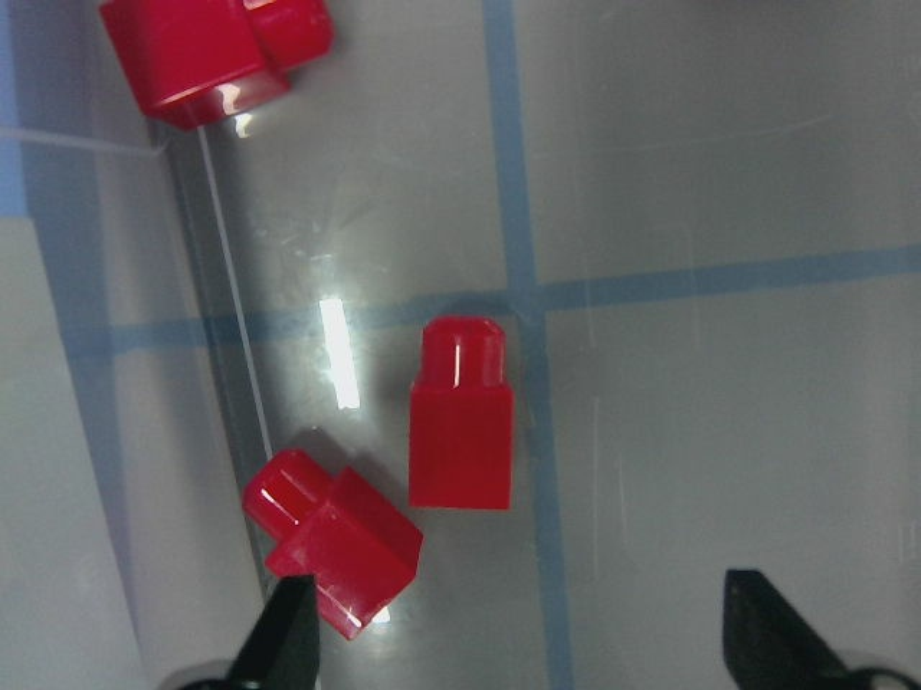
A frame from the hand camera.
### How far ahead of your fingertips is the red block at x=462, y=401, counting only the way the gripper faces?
The gripper's remaining advance to be level with the red block at x=462, y=401 is 0.042 m.

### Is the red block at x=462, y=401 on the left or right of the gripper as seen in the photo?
To center on the red block at x=462, y=401, the arm must translate left.

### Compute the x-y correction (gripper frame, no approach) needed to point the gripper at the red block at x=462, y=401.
The alignment correction needed for the red block at x=462, y=401 in gripper coordinates is 0.013 m left and 0.037 m up.

